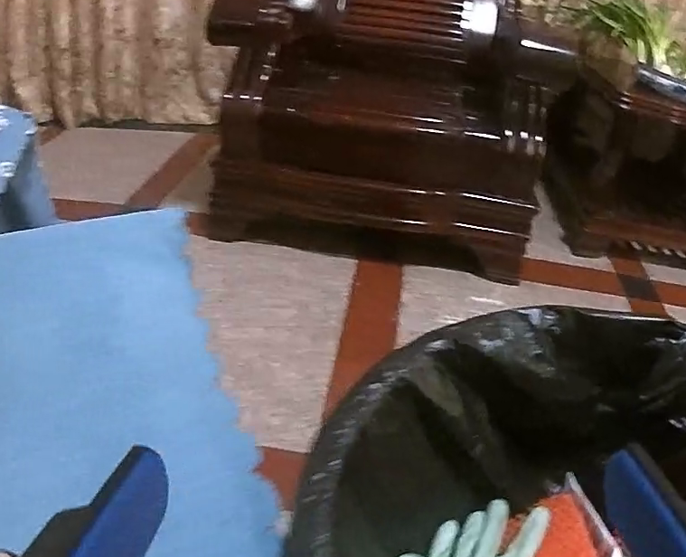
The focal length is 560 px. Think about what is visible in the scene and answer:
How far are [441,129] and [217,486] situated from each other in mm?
1089

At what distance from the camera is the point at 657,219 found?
1.499 meters

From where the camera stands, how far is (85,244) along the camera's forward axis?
45.1cm

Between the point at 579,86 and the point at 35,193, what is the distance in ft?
5.278

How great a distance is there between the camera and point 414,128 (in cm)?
122.0

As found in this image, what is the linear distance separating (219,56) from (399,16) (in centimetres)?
77.7

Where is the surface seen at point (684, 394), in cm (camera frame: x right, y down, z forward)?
(23.9, 8.0, 33.1)

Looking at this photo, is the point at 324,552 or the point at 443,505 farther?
the point at 443,505

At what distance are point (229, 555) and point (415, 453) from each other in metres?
0.129

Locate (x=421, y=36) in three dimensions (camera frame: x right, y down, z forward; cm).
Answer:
(23.7, -76.7, 163.0)

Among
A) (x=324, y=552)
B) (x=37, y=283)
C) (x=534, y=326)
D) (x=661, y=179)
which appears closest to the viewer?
(x=324, y=552)

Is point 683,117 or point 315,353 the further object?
point 683,117

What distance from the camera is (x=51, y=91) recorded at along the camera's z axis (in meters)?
2.094

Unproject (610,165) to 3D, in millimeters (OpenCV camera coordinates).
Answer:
(723, -318, 1371)

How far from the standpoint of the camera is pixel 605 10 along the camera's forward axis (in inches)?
55.87

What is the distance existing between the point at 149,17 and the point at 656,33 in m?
1.812

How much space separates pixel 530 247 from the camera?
5.022 ft

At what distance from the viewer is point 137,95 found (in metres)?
2.119

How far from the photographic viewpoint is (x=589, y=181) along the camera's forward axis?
4.681ft

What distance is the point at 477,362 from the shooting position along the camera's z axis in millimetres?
352

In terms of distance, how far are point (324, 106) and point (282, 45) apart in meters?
0.212

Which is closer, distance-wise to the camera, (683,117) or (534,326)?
(534,326)

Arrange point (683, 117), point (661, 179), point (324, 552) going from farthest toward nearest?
point (661, 179) → point (683, 117) → point (324, 552)
